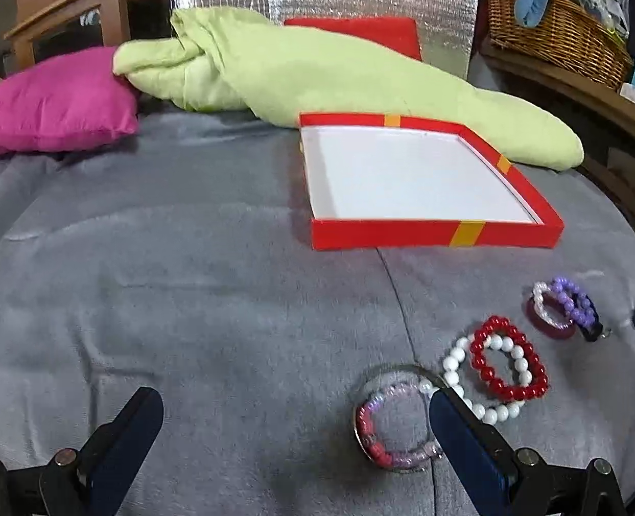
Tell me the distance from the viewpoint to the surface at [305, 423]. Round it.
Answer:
15 cm
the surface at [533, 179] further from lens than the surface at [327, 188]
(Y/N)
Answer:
Y
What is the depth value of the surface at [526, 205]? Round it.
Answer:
31 cm
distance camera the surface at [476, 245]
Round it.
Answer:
26 cm
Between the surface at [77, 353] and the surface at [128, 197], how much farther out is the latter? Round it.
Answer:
15 cm
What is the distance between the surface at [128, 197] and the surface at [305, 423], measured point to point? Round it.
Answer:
31 cm
